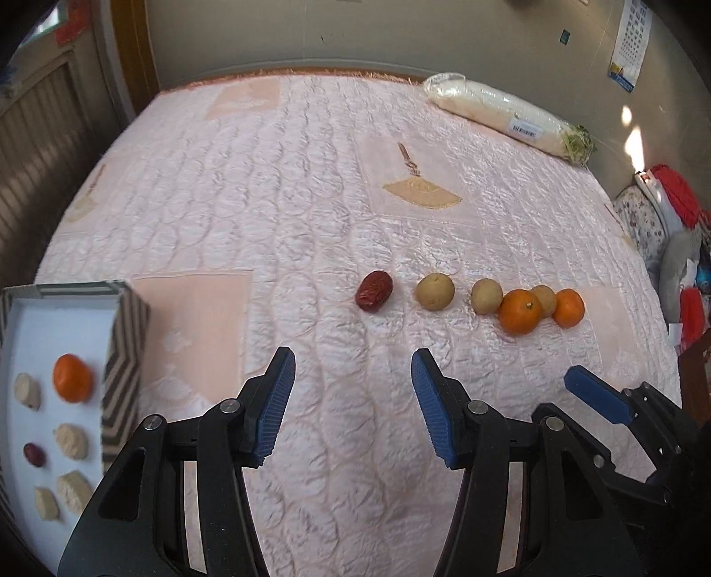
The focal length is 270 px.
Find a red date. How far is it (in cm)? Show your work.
Pixel: (374, 291)
Edge pixels: (361, 282), (387, 300)
Span in the image = √((387 − 361)² + (300 − 282)²) = 32 px
Physical span ≈ 1.9 cm
Depth = focal length × physical span ÷ span in the image = 270 × 1.9 ÷ 32 = 16.0 cm
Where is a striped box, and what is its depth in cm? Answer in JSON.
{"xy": [127, 337], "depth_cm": 12.2}
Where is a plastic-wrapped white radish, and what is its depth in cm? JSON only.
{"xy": [507, 116], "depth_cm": 29.4}
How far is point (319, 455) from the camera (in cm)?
12.9
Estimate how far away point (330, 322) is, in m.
0.165
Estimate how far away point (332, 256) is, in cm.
19.0
